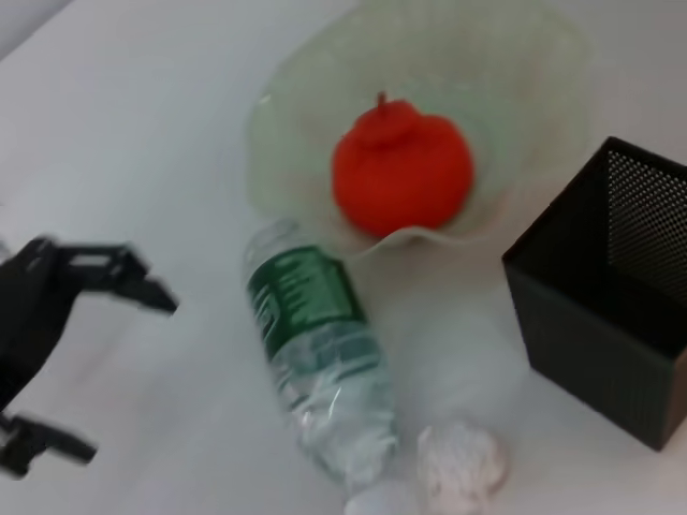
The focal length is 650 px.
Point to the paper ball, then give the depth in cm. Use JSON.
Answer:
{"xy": [462, 462], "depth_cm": 32.5}

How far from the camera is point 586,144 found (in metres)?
0.392

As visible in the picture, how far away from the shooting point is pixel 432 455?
0.332 metres

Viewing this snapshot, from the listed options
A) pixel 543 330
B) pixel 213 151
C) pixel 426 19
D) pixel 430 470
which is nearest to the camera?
pixel 543 330

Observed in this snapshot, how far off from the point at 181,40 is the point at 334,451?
1.507 ft

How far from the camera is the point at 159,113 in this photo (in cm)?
57.4

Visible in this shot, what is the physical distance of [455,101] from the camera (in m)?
0.453

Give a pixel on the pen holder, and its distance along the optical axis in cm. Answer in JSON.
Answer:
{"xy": [612, 291], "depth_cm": 33.8}

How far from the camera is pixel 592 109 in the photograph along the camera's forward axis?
412mm

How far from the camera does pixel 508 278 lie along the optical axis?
0.261 m

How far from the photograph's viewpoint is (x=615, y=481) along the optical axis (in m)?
0.299

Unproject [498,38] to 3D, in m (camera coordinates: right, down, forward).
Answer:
(0.098, -0.147, 0.435)

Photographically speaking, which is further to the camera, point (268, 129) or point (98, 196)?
point (98, 196)

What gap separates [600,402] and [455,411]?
0.240ft

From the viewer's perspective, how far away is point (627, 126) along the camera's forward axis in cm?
40.2

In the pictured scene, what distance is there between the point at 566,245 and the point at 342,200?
0.499ft

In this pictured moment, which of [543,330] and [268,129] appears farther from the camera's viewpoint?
[268,129]

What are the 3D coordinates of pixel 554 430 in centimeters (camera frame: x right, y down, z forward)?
(9.9, 8.4, 32.0)

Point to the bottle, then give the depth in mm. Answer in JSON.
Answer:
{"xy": [323, 348], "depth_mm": 323}

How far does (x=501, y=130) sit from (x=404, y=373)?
175 mm
